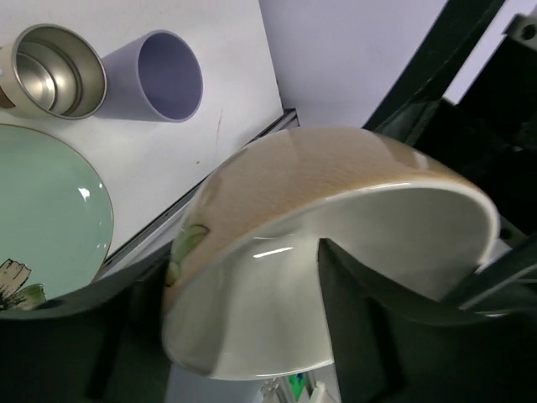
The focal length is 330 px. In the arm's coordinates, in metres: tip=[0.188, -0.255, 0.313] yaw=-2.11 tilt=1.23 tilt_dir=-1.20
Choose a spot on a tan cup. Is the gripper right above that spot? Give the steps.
Tan cup: pixel (245, 318)
Where the gripper would land: (248, 242)
Error right in the image ≈ -0.004 m
Error up in the image ≈ -0.035 m
Image right, in the arm's axes = (cos(yaw), sin(yaw)) = (cos(-2.11), sin(-2.11)) = (-0.513, -0.858)
Image up, in the arm's axes = (-sin(yaw), cos(yaw)) = (0.858, -0.513)
Move = error right × image right + error up × image up = -0.004 × (-0.513, -0.858) + (-0.035) × (0.858, -0.513) = (-0.028, 0.021) m
Target = tip + move = (0.188, -0.255) + (-0.028, 0.021) = (0.160, -0.234) m
Distance to move = √((-0.028)² + 0.021²) = 0.035 m
Lined up (within 0.02 m)? 0.035 ≥ 0.02, so no
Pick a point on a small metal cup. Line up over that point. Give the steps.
Small metal cup: pixel (53, 75)
Where the gripper would land: (248, 242)
Error right in the image ≈ 0.057 m (as if seen from straight overhead; perspective puts the point's pixel left of the landing spot)
Error up in the image ≈ 0.142 m
Image right, in the arm's axes = (cos(yaw), sin(yaw)) = (cos(-2.11), sin(-2.11)) = (-0.513, -0.858)
Image up, in the arm's axes = (-sin(yaw), cos(yaw)) = (0.858, -0.513)
Move = error right × image right + error up × image up = 0.057 × (-0.513, -0.858) + 0.142 × (0.858, -0.513) = (0.093, -0.122) m
Target = tip + move = (0.188, -0.255) + (0.093, -0.122) = (0.281, -0.377) m
Distance to move = √(0.093² + (-0.122)²) = 0.153 m
Lined up already (within 0.02 m)? 0.153 ≥ 0.02, so no
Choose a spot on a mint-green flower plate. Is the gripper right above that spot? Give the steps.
Mint-green flower plate: pixel (56, 220)
Where the gripper would land: (248, 242)
Error right in the image ≈ 0.060 m (as if seen from straight overhead; perspective puts the point's pixel left of the landing spot)
Error up in the image ≈ -0.011 m (as if seen from straight overhead; perspective puts the point's pixel above the landing spot)
Image right, in the arm's axes = (cos(yaw), sin(yaw)) = (cos(-2.11), sin(-2.11)) = (-0.513, -0.858)
Image up, in the arm's axes = (-sin(yaw), cos(yaw)) = (0.858, -0.513)
Move = error right × image right + error up × image up = 0.060 × (-0.513, -0.858) + (-0.011) × (0.858, -0.513) = (-0.040, -0.046) m
Target = tip + move = (0.188, -0.255) + (-0.040, -0.046) = (0.148, -0.301) m
Distance to move = √((-0.040)² + (-0.046)²) = 0.061 m
Lined up (within 0.02 m)? 0.061 ≥ 0.02, so no
